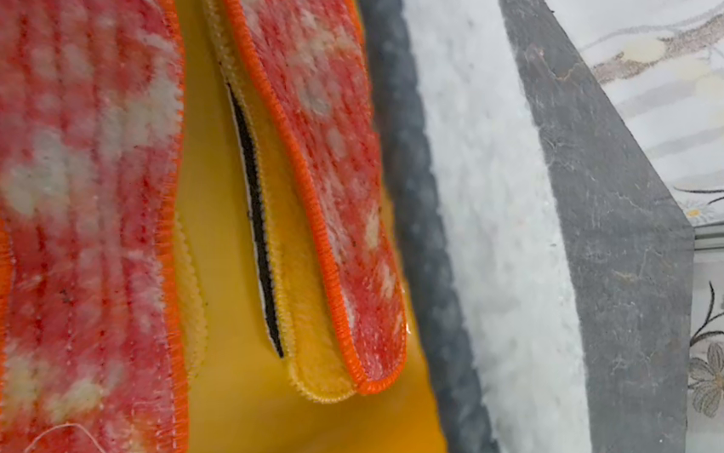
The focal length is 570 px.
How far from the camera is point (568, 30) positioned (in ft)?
1.863

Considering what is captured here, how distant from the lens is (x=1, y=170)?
205mm

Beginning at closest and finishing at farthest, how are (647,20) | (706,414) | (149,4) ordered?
(149,4) → (647,20) → (706,414)

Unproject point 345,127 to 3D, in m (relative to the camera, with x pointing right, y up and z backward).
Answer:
(-0.005, 0.045, -0.291)

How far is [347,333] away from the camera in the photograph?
27.9 cm

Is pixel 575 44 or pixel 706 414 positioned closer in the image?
pixel 575 44

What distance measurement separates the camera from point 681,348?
0.702m

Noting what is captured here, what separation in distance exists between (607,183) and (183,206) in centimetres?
45.0

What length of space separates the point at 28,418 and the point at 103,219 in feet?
0.190

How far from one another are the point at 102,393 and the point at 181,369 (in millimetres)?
24

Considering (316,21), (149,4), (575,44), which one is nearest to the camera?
(149,4)

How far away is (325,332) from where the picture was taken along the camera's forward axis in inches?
11.09

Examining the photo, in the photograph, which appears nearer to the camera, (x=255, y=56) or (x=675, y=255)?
(x=255, y=56)

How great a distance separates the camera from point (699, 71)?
0.561 metres

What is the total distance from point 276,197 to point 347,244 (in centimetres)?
3.6

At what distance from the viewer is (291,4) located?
28.2cm

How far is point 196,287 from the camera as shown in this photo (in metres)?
0.267

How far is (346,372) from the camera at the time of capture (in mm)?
291

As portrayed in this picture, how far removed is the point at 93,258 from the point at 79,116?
4.2 centimetres

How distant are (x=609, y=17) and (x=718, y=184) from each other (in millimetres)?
356

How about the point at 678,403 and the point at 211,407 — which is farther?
the point at 678,403

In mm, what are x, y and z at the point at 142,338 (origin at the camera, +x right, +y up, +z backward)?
(-68, -35, -224)

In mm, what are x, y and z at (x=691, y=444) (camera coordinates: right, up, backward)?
(474, -305, -742)
